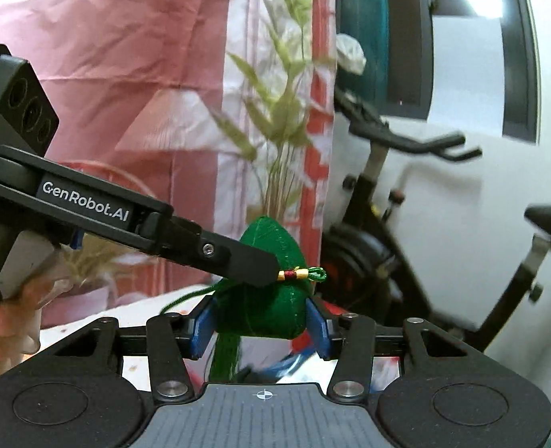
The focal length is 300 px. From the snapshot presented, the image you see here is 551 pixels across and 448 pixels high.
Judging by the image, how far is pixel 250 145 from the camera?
2.194ft

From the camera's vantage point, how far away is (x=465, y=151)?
2.772 ft

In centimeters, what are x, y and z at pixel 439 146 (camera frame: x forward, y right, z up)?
(55.6, 35.0, 16.7)

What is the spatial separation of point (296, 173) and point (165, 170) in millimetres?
370

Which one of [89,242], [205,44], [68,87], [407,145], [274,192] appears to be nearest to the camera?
[68,87]

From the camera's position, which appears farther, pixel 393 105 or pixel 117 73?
pixel 393 105

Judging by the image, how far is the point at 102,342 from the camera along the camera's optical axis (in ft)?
0.244

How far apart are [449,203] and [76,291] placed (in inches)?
45.48

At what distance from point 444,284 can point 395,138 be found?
68.4cm

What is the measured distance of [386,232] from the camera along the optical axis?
89.7 centimetres

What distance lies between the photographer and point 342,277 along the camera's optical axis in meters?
1.009

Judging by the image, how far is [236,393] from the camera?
60 mm

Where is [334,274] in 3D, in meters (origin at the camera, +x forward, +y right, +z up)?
(1.034, 0.211, -0.178)

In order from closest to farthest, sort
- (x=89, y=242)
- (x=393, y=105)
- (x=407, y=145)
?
(x=89, y=242)
(x=407, y=145)
(x=393, y=105)

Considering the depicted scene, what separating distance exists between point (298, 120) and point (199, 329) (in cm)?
71.8

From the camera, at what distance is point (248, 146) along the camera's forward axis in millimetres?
665

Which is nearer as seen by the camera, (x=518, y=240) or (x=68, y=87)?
(x=68, y=87)

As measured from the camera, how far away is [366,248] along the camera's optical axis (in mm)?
931

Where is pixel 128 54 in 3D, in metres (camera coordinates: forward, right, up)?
(0.416, -0.253, 0.298)

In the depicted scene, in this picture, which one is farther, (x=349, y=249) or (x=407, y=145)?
(x=349, y=249)

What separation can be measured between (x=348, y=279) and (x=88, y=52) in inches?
38.02

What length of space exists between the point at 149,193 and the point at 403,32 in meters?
1.334

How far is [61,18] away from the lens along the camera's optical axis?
0.304 metres
